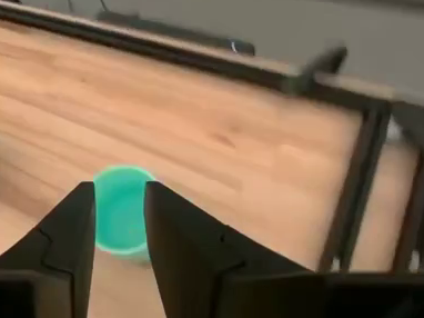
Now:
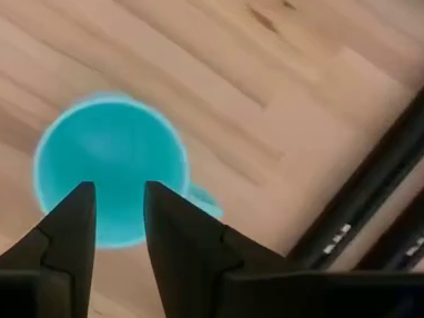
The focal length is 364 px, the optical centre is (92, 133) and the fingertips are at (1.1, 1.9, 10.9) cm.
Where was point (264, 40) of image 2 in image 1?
[226, 150]
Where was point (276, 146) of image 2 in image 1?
[257, 213]
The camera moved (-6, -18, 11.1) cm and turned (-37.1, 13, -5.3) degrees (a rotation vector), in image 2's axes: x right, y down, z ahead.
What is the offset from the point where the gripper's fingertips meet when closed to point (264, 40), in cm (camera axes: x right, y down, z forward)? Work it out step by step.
Match in image 1: (226, 150)
Lens distortion: small
Without the rotation = (226, 150) rotated by (37.1, -13, 5.3) degrees = (162, -98)
Parallax in y = -98 - 40 = -138 px
Pixels from centre = -98 - 133 = -231 px
Depth = (focal length * move down - pixels from centre * move ahead) / parallax = (364 * (-18) - (-231) * 11.1) / (-138) = (-6552 - (-2564.1)) / (-138) = -3987.9 / (-138) = 28.9 cm
Right of the camera: about 13.9 cm
Down from the camera: about -7.5 cm
From the fingertips = (right, down, depth) - fingertips = (13.9, -7.5, 28.9) - (1.1, 1.9, 10.9) = (12.8, -9.4, 18.0) cm
Between the fingers? no
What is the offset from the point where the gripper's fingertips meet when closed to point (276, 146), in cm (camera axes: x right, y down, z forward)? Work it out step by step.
Match in image 1: (257, 213)
Lens distortion: small
Without the rotation = (257, 213) rotated by (37.1, -13, 5.3) degrees = (173, -20)
Parallax in y = -20 - 146 = -166 px
Pixels from centre = -20 - 133 = -153 px
Depth = (focal length * move down - pixels from centre * move ahead) / parallax = (364 * (-18) - (-153) * 11.1) / (-166) = (-6552 - (-1698.3)) / (-166) = -4853.7 / (-166) = 29.2 cm
Right of the camera: about 15.0 cm
Down from the camera: about 1.0 cm
From the fingertips = (right, down, depth) - fingertips = (15.0, 1.0, 29.2) - (1.1, 1.9, 10.9) = (13.9, -0.9, 18.3) cm
Between the fingers? no
